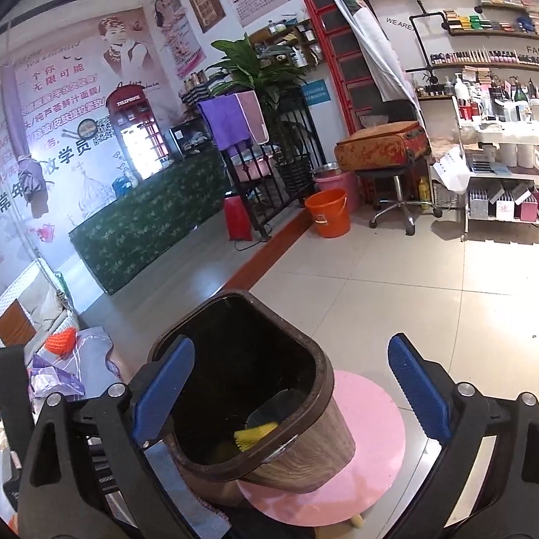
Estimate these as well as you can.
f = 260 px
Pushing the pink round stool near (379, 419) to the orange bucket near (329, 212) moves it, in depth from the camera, farther
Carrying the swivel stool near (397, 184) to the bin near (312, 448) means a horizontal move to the left in the frame.
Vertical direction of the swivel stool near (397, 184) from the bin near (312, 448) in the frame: up
